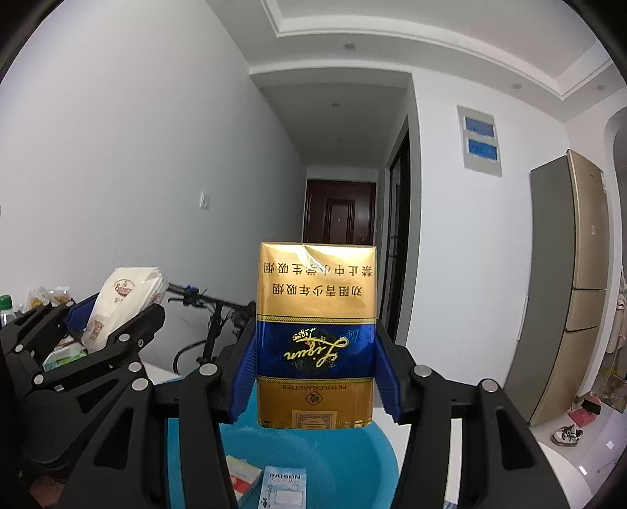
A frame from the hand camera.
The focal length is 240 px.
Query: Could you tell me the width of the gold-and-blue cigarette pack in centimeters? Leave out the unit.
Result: 4.9
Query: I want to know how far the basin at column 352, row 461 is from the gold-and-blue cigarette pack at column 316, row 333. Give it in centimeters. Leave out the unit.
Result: 27.0
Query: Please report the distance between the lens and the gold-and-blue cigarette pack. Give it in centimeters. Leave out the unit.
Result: 9.4
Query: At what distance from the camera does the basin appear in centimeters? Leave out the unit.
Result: 22.8
